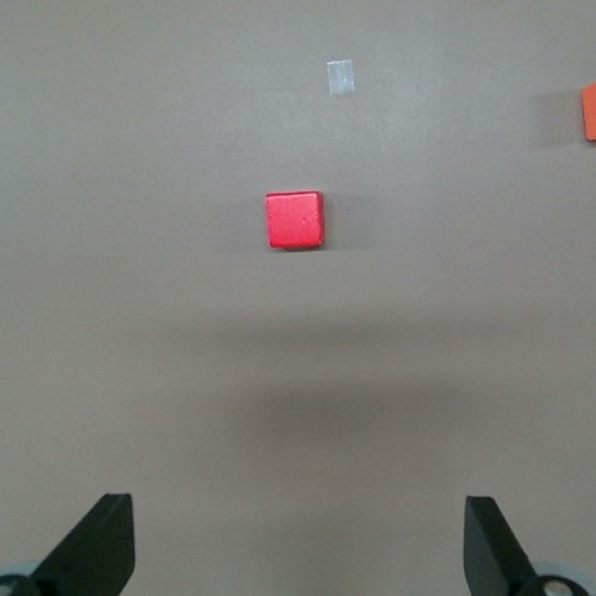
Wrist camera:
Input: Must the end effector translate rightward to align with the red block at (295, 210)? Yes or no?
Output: no
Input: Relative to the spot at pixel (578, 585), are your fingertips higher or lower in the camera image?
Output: higher
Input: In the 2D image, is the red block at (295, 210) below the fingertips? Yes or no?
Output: no
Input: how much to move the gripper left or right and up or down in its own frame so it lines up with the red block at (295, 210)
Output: left by 2.9 cm, then up by 11.0 cm
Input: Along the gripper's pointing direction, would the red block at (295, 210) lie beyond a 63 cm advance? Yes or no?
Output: no
